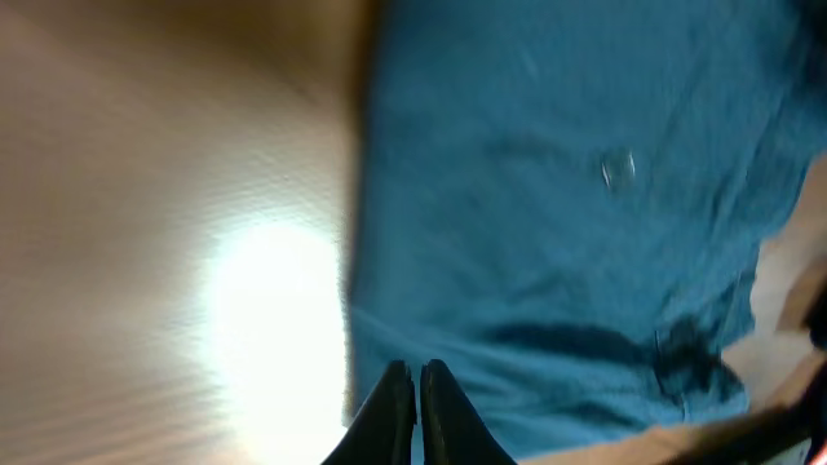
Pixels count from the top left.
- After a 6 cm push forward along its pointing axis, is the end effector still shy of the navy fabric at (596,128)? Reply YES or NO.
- YES
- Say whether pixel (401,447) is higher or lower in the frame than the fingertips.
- lower
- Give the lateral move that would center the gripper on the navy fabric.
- 8.8 cm right
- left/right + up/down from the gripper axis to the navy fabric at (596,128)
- 8.8 cm right, then 2.8 cm up
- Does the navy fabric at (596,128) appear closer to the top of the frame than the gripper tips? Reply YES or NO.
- YES
